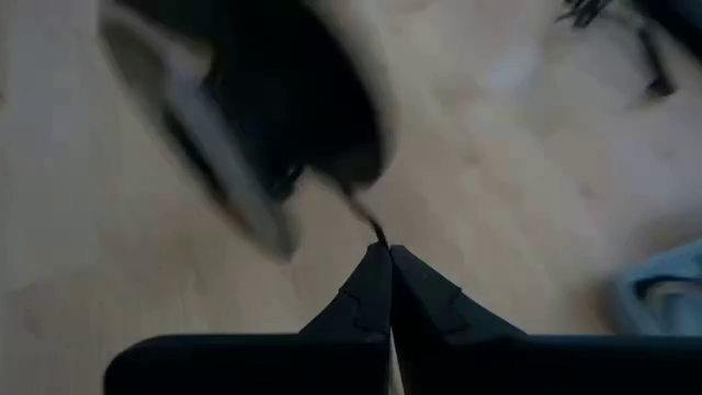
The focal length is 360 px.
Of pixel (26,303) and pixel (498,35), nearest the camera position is pixel (26,303).
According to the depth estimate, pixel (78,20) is 0.25 metres from the camera.
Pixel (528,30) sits 0.27 metres from the camera.
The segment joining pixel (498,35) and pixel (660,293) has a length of 0.20 metres.
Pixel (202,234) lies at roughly 0.19 metres from the camera.
